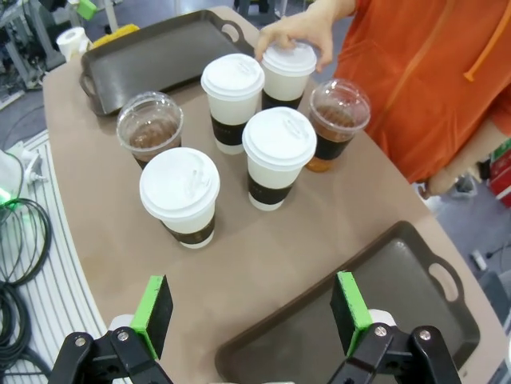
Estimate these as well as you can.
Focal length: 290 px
The white lid at [279, 135] from the white cup at [233, 79], distance? Answer in a sentence. Measured point to point, the white lid at [279, 135] and the white cup at [233, 79] are 114 mm apart.
Planning a pinch grasp: is the white lid at [279, 135] narrower than the 50 mm finger gap? nope
